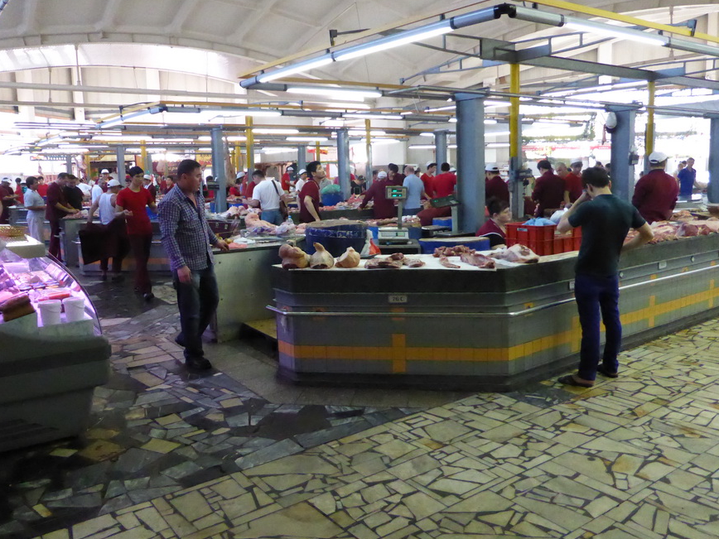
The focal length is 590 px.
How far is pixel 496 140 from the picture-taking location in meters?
32.9

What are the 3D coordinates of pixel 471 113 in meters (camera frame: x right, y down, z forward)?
(1.46, -2.02, 7.55)

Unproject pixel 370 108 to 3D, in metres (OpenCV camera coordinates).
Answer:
(0.25, -3.55, 12.83)

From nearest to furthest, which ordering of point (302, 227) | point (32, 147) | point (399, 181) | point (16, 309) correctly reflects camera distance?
point (16, 309)
point (302, 227)
point (399, 181)
point (32, 147)

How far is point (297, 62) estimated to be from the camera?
6358mm

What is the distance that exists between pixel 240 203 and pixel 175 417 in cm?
1139

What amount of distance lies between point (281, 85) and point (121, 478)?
16.6ft

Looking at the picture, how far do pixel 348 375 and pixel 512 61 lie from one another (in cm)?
413

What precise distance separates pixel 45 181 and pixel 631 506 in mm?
30406

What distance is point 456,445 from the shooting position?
4037mm

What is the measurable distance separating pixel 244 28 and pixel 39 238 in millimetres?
10546

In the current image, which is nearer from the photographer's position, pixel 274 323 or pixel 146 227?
pixel 274 323

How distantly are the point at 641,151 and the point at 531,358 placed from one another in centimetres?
1449

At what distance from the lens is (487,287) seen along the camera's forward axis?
4836mm

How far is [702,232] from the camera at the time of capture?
699 cm

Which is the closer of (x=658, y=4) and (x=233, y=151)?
(x=658, y=4)

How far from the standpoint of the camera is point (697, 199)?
1373cm

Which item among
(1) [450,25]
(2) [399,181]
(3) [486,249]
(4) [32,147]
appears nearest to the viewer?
(1) [450,25]

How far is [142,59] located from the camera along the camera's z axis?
21.9 meters

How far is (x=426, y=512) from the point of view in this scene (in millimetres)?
3269

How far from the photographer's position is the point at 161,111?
9.58 m

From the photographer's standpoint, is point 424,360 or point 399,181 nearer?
point 424,360

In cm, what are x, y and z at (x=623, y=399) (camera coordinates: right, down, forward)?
(213, 105, 476)
